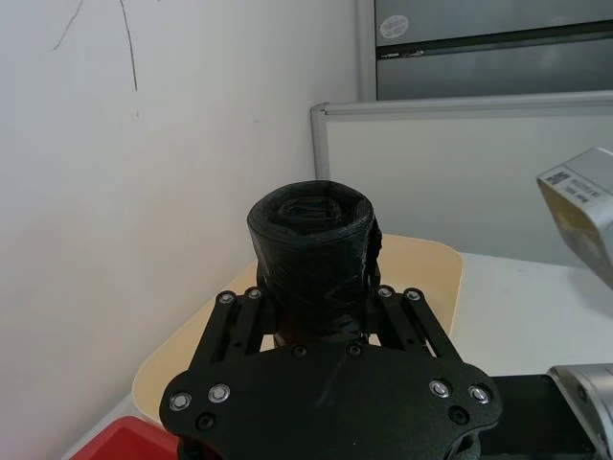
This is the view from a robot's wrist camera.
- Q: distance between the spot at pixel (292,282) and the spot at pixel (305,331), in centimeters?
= 2.4
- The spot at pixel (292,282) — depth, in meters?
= 0.144
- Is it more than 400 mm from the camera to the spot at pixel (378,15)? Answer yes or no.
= Yes.
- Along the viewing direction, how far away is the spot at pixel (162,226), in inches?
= 18.4
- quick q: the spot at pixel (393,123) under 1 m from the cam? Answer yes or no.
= Yes.
